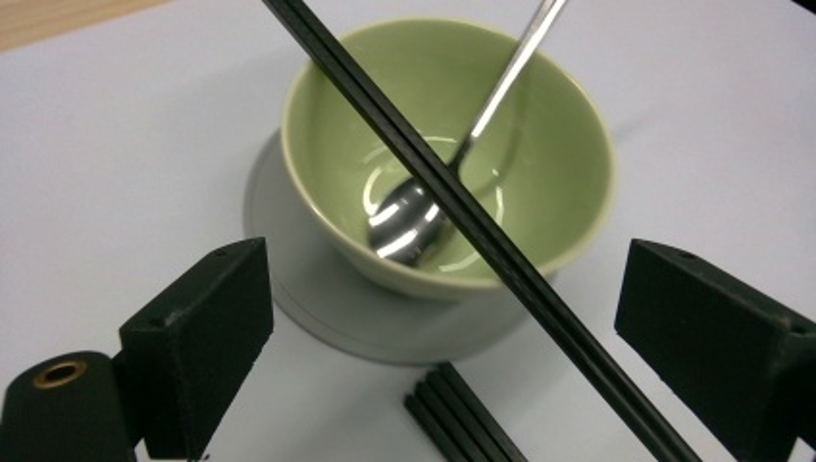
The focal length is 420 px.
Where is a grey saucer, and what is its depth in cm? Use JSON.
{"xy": [389, 328], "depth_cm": 17.9}
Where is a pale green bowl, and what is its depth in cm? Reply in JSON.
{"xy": [539, 164], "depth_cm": 19.3}
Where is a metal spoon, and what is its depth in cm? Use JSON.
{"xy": [407, 224], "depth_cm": 17.0}
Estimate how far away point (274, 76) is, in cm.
24.6
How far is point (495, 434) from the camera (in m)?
0.17
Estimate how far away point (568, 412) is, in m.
0.18
